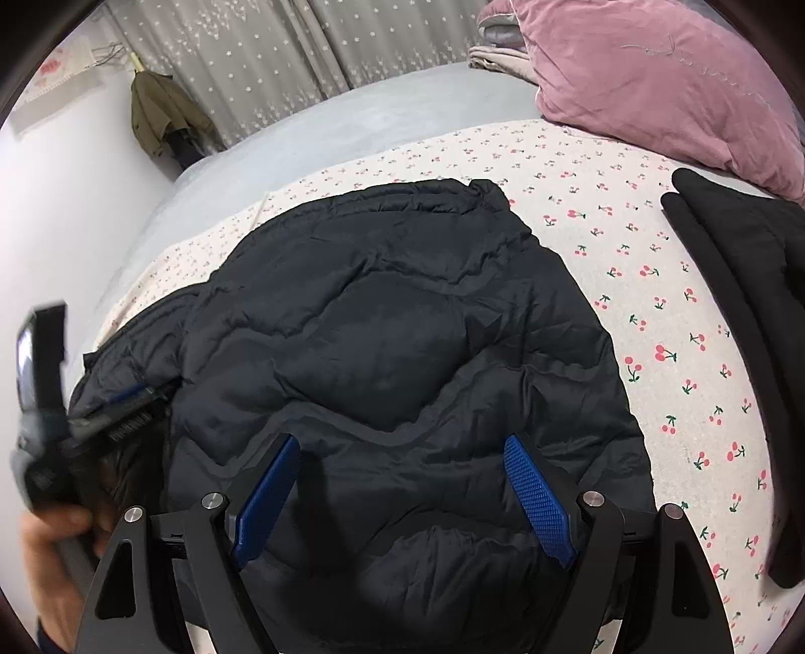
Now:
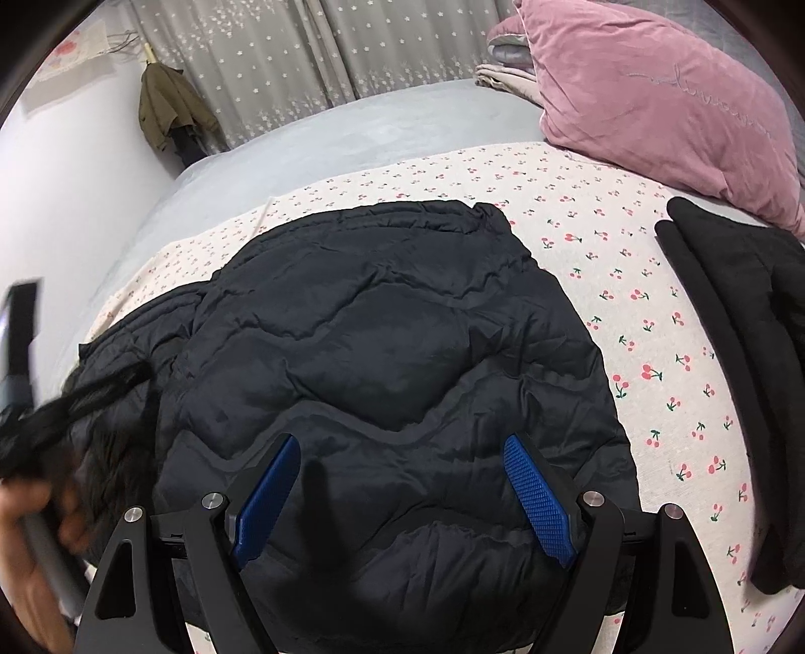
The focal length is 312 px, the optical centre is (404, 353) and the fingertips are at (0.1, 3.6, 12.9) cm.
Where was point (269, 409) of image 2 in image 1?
[261, 412]
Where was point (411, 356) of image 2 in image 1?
[403, 349]
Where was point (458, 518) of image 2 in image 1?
[459, 521]
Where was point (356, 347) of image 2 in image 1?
[346, 343]
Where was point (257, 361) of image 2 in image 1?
[247, 363]
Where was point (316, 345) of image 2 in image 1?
[304, 343]
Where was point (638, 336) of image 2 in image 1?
[650, 314]
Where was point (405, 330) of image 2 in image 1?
[396, 322]
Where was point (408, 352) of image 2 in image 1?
[400, 346]
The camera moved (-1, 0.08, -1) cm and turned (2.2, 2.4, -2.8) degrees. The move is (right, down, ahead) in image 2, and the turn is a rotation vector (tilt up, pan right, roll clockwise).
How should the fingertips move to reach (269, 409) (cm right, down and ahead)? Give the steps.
Same point in image 1: (261, 412)
Lens distortion: too large to triangulate
Estimated depth: about 15.0 cm
Right of the camera: about -7.0 cm
Down from the camera: about 2.9 cm
Offset = (right, down, depth) - fingertips = (-7.0, 2.9, 15.0) - (0.1, 3.6, 12.9) = (-7.1, -0.7, 2.1) cm
Between the fingers? no
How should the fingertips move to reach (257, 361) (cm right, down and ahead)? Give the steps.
Same point in image 1: (247, 363)
Lens distortion: too large to triangulate
Estimated depth: about 16.0 cm
Right of the camera: about -8.2 cm
Down from the camera: about 0.5 cm
Offset = (right, down, depth) - fingertips = (-8.2, 0.5, 16.0) - (0.1, 3.6, 12.9) = (-8.3, -3.1, 3.1) cm
Between the fingers? no
